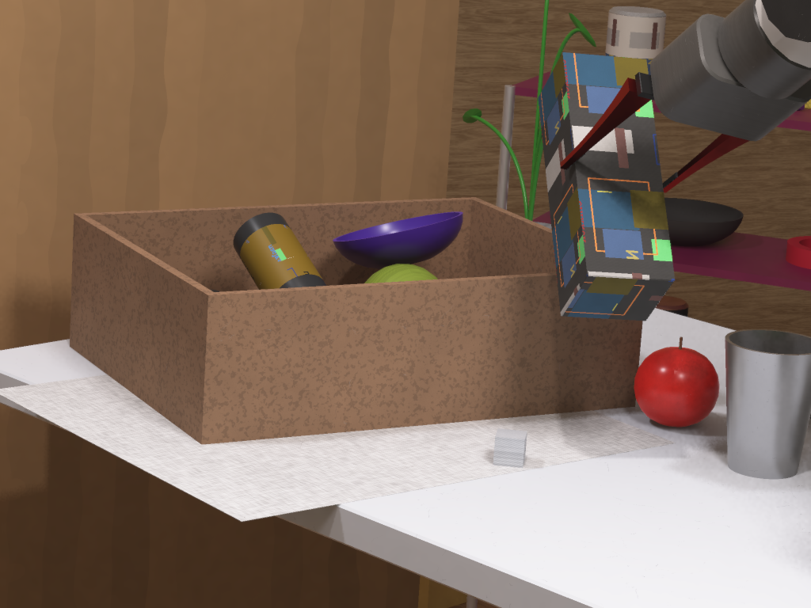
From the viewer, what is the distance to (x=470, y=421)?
205.4 cm

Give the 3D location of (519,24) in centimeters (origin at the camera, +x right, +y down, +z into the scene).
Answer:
(22.4, -55.2, 492.8)

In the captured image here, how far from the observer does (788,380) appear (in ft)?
6.314

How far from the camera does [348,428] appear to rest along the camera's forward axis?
200.3 cm

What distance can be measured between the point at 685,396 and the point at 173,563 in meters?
0.694

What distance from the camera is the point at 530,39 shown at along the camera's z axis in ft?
16.227

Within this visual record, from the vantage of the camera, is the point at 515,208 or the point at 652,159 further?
the point at 515,208

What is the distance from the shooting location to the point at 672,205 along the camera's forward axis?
3.419 m

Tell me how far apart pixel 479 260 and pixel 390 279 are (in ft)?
0.659

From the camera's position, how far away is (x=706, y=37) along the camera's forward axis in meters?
1.772

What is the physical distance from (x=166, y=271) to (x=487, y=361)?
0.900ft

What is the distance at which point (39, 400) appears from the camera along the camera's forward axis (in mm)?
2033

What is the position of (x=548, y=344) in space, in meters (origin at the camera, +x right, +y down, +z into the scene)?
(0.119, 0.034, 2.072)

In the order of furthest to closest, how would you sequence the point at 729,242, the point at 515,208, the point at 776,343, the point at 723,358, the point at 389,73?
the point at 515,208 → the point at 729,242 → the point at 389,73 → the point at 723,358 → the point at 776,343

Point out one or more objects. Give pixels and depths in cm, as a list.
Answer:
- bowl (402, 243): 216.7 cm
- box (604, 194): 189.6 cm

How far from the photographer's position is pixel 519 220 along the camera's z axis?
7.447ft

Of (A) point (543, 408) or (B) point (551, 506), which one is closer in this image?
(B) point (551, 506)

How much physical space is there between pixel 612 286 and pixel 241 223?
477 mm
